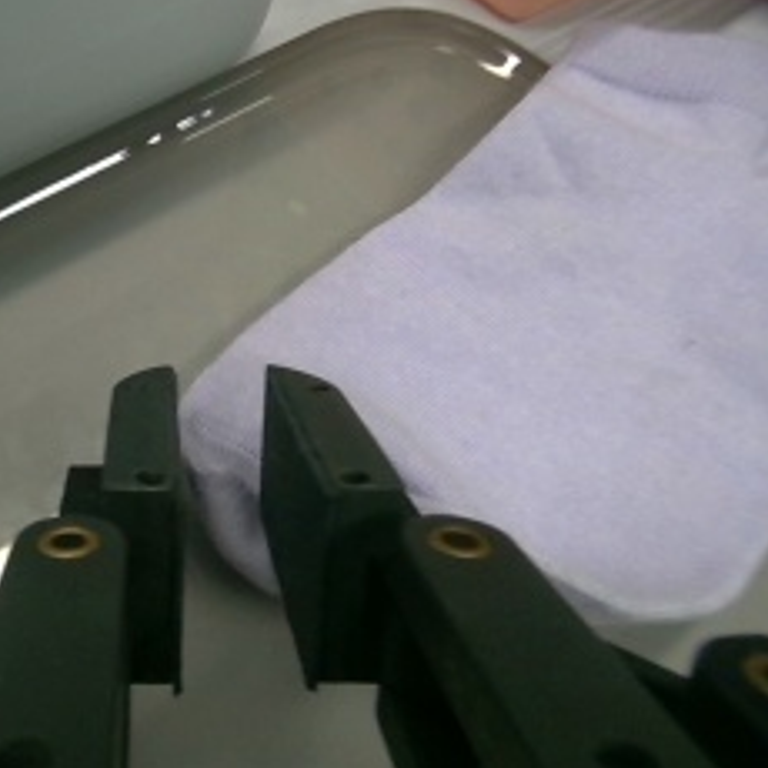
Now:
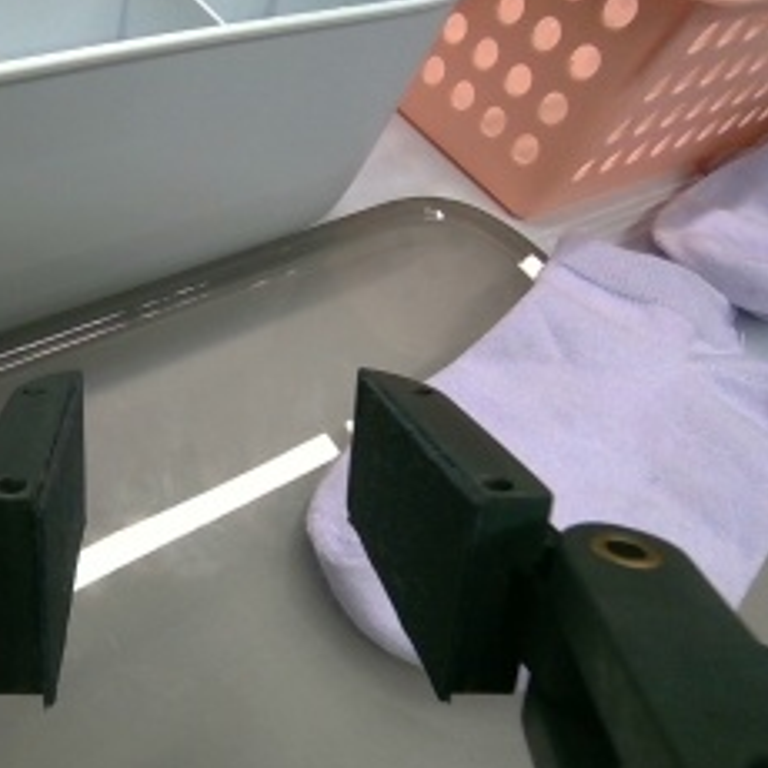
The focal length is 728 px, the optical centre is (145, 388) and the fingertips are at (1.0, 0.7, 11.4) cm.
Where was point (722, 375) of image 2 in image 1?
out of view
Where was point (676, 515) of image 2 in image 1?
[713, 392]
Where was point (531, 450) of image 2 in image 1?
[513, 313]
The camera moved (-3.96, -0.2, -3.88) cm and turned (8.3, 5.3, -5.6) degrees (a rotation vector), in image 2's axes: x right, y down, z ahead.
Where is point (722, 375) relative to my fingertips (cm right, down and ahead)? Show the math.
Same point in image 1: out of view, so can't triangulate
Depth ~ 20.2 cm
Right of the camera ~ 16.2 cm
Down from the camera ~ -0.4 cm
From the fingertips = (right, down, depth) - fingertips = (16.2, -0.4, 20.2) - (1.0, 0.7, 11.4) = (15.2, -1.1, 8.8) cm
Would the fingertips close on that exact spot? no
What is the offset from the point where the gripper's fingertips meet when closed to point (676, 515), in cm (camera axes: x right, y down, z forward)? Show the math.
Same point in image 1: (713, 392)
Lens distortion: small
Without the rotation = (713, 392) rotated by (-8.3, -5.3, 5.6) degrees = (612, 544)
Parallax in x = 612 - 676 = -64 px
Pixels from centre = 612 - 145 = 467 px
Depth = (focal length * move right - pixels from centre * move ahead) / parallax = (728 * (-3.96) - 467 * (-3.88)) / (-64) = (-2882.88 - (-1811.96)) / (-64) = -1070.92 / (-64) = 16.7 cm
Right of the camera = (x - centre x) * depth / focal length = (676 - 145) * 16.7 / 728 = 12.2 cm
Down from the camera = (y - centre y) * depth / focal length = (515 - 388) * 16.7 / 728 = 2.9 cm
From the fingertips = (right, down, depth) - fingertips = (12.2, 2.9, 16.7) - (1.0, 0.7, 11.4) = (11.2, 2.2, 5.3) cm
Would the fingertips close on that exact spot? no
